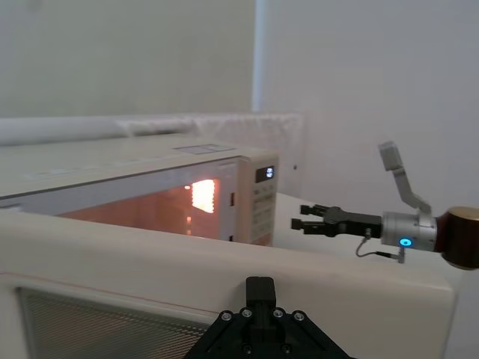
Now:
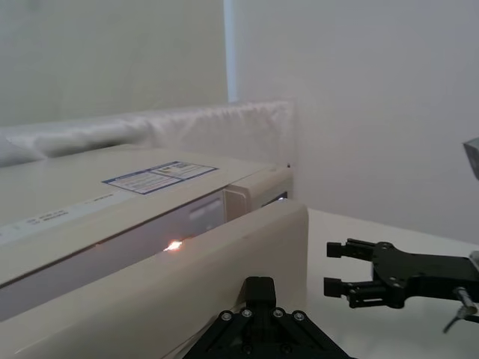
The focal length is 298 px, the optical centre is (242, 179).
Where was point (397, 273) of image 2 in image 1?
[334, 218]
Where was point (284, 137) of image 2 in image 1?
[293, 143]
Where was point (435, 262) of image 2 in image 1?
[360, 216]
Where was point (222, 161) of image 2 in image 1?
[239, 146]
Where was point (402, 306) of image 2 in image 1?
[334, 236]
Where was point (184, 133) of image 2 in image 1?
[216, 131]
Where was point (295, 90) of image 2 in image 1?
[306, 106]
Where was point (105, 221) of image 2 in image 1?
[181, 160]
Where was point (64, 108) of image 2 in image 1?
[139, 106]
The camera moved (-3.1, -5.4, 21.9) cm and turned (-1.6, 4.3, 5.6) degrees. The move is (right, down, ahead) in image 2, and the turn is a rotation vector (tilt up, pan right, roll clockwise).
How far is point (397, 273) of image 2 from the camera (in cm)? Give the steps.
In image 1: (334, 218)
Lens distortion: small
Without the rotation = (334, 218) rotated by (1.6, -4.3, -5.6) degrees = (313, 201)
Parallax in x = 313 - 397 = -84 px
Pixels from centre = 313 - 242 = 71 px
Depth = (focal length · move right - pixels from centre · move ahead) / parallax = (298 · (-3.1) - 71 · 21.9) / (-84) = (-923.8 - 1554.9) / (-84) = -2478.7 / (-84) = 29.5 cm
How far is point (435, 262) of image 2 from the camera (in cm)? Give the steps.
In image 1: (360, 216)
Lens distortion: small
Without the rotation = (360, 216) rotated by (1.6, -4.3, -5.6) degrees = (337, 196)
Parallax in x = 337 - 435 = -98 px
Pixels from centre = 337 - 242 = 95 px
Depth = (focal length · move right - pixels from centre · move ahead) / parallax = (298 · (-3.1) - 95 · 21.9) / (-98) = (-923.8 - 2080.5) / (-98) = -3004.3 / (-98) = 30.7 cm
